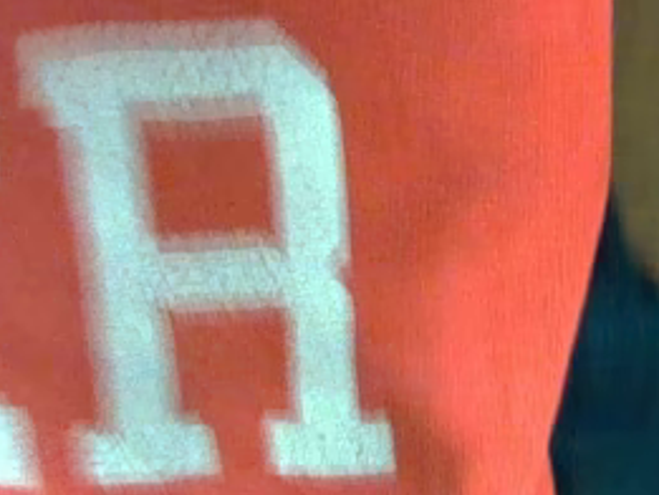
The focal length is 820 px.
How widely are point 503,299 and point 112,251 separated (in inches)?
1.87

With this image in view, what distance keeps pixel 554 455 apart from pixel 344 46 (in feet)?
0.197

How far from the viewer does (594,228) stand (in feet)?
0.332

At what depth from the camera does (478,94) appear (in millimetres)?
97

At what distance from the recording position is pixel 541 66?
9.8 centimetres

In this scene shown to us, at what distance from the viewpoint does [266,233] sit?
0.102 metres

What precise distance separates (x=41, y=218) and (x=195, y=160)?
0.020 m

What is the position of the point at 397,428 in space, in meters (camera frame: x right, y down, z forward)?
(0.009, 0.023, 0.103)

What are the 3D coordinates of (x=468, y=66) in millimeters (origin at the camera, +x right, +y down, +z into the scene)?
(16, -21, 97)

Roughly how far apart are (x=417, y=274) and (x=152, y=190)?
3.2 cm

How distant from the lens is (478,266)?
10.0cm

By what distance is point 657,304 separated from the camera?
112mm

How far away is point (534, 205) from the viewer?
100mm

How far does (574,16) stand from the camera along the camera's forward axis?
98 mm

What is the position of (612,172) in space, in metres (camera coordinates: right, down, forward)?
(0.041, -0.011, 0.114)

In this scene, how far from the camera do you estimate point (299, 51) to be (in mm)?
98
